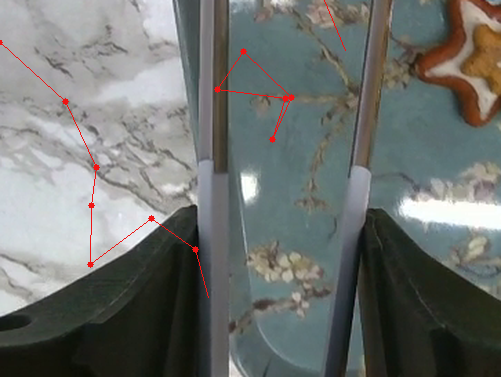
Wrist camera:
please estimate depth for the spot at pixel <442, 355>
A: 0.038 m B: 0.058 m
B

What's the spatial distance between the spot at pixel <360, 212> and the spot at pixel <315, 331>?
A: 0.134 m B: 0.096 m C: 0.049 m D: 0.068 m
A

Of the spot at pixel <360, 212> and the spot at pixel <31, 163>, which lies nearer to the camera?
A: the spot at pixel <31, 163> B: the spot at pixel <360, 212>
B

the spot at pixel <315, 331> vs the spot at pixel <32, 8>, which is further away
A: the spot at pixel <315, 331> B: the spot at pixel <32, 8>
A

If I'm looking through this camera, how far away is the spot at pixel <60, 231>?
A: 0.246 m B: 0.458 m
A

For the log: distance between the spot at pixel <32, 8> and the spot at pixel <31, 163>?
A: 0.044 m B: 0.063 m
B

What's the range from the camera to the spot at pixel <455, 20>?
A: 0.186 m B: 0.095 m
A

